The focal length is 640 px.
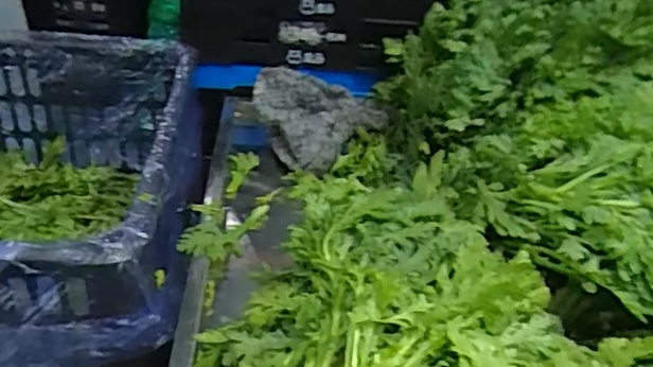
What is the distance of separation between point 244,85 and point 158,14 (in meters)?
1.023

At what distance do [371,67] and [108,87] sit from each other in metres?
0.389

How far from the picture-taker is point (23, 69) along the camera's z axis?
0.906 metres

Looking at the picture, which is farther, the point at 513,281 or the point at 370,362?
the point at 513,281

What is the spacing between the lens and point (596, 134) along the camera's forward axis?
1.928 ft

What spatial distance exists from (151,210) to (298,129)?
307mm

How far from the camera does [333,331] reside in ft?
1.594

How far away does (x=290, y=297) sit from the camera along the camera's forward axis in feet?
1.726

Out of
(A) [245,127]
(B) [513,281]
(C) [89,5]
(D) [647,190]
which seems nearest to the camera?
(B) [513,281]

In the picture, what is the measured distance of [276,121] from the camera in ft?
2.819

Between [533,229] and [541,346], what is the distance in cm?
11.6

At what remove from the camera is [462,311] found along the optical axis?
0.467 metres

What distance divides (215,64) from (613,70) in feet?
1.792

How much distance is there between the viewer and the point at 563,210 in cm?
54.9

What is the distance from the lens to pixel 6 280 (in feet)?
1.717

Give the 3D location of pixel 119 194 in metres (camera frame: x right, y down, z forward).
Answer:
(-0.282, 0.015, 0.876)

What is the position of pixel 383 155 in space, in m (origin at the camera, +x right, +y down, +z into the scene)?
(0.069, -0.034, 0.788)

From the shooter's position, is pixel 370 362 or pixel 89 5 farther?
pixel 89 5

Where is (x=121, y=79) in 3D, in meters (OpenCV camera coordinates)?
(-0.296, -0.151, 0.930)

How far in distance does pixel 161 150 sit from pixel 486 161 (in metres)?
0.339

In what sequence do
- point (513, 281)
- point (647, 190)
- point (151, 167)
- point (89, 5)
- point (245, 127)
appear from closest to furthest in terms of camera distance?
point (513, 281)
point (647, 190)
point (151, 167)
point (245, 127)
point (89, 5)

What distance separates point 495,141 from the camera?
62.8cm
